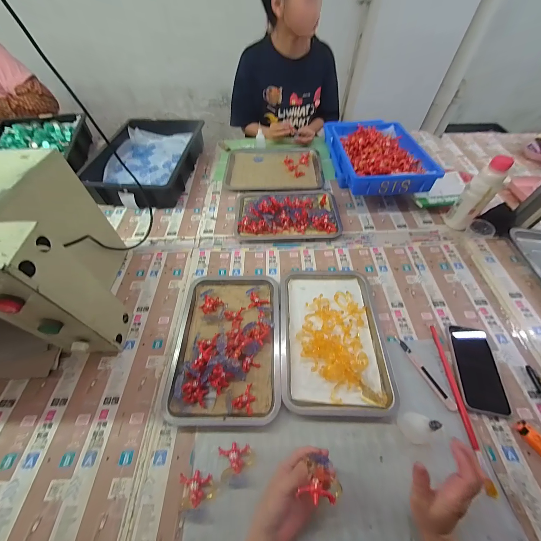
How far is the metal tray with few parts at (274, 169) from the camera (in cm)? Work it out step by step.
Edge pixels: (226, 169), (322, 169)
Real size across the view: about 36.4 cm
Apparent size = 322 - 226 = 96 px
Focal length: about 240 px
Depth = focal length * real size / apparent size = 240 * 36.4 / 96 = 91.0 cm
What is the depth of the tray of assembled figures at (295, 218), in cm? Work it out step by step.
Edge pixels: (236, 219), (339, 215)
Real size across the view: about 31.0 cm
Apparent size = sqrt((339 - 236)^2 + (219 - 215)^2) = 103 px
Depth = focal length * real size / apparent size = 240 * 31.0 / 103 = 72.2 cm
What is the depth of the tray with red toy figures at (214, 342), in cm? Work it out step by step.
Edge pixels: (221, 276), (221, 426)
Real size across the view: about 31.5 cm
Apparent size = 426 - 276 = 150 px
Depth = focal length * real size / apparent size = 240 * 31.5 / 150 = 50.4 cm
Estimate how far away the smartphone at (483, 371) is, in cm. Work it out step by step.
Edge pixels: (461, 326), (491, 415)
Real size across the view: about 18.3 cm
Apparent size = sqrt((491 - 461)^2 + (415 - 326)^2) = 94 px
Depth = focal length * real size / apparent size = 240 * 18.3 / 94 = 46.7 cm
